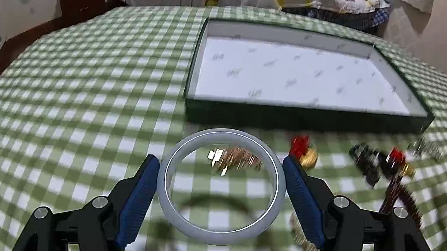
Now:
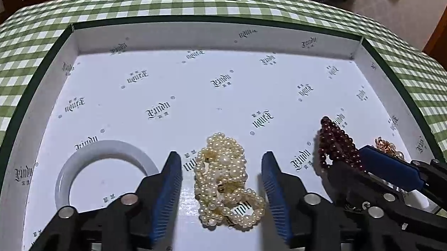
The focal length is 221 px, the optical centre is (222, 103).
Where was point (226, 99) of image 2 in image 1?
[300, 65]
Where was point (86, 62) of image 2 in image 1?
[215, 41]
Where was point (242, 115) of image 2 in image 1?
[309, 71]
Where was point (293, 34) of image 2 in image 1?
[332, 39]
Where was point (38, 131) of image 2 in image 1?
[199, 63]
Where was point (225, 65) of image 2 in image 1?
[297, 52]
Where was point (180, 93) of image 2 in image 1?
[277, 59]
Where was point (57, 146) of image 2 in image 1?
[213, 72]
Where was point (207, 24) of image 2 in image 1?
[287, 30]
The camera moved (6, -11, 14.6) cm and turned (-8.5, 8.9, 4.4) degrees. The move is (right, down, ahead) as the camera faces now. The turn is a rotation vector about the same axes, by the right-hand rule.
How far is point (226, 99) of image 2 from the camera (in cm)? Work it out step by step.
Same point in image 1: (300, 65)
Lens distortion: too large to triangulate
Depth by eye ≈ 17.4 cm
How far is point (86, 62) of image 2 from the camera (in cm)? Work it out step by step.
Same point in image 1: (215, 41)
Lens distortion: too large to triangulate
Depth by eye ≈ 18.4 cm
